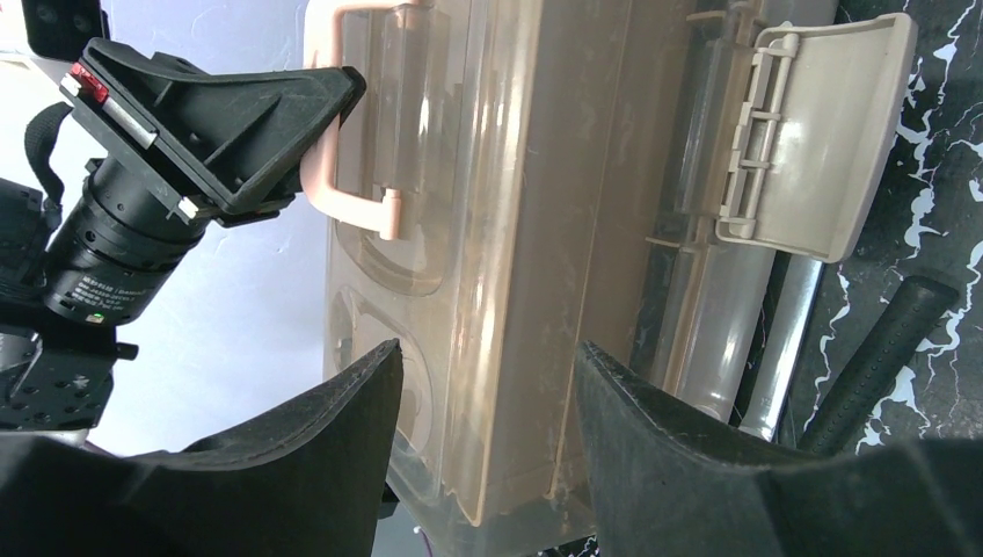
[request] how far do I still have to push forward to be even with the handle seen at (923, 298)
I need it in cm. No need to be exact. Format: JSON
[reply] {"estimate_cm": 6}
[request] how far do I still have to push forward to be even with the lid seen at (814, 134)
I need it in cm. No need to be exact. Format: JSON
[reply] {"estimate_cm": 9}
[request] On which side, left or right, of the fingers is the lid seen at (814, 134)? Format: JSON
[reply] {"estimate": "right"}
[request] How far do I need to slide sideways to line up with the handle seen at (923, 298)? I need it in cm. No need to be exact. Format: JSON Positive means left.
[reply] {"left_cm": -21}
